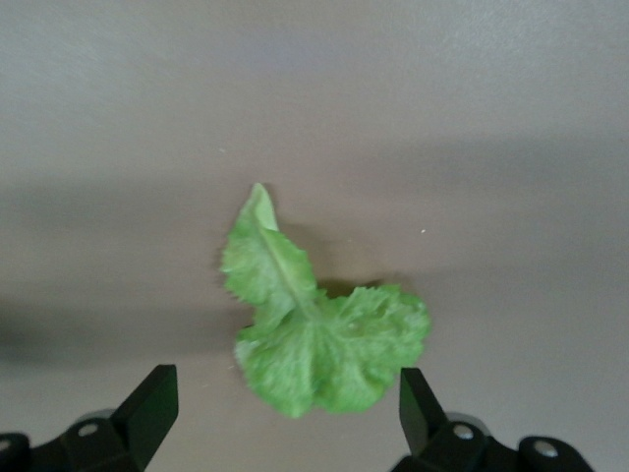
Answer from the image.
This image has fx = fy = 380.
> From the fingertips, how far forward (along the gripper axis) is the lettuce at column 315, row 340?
82 mm
